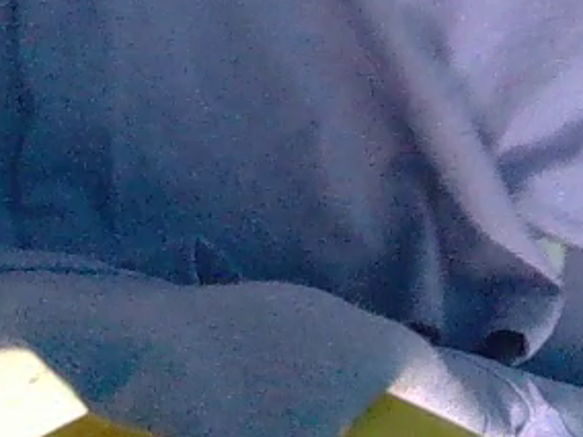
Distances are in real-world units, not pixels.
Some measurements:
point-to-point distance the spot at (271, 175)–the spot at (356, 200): 2.8 cm.
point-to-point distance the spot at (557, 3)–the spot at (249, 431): 19.9 cm.
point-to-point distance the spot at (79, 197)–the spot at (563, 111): 15.0 cm.
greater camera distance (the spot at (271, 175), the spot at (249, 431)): The spot at (271, 175).
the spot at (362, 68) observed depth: 22.5 cm.
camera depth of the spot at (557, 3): 23.6 cm.
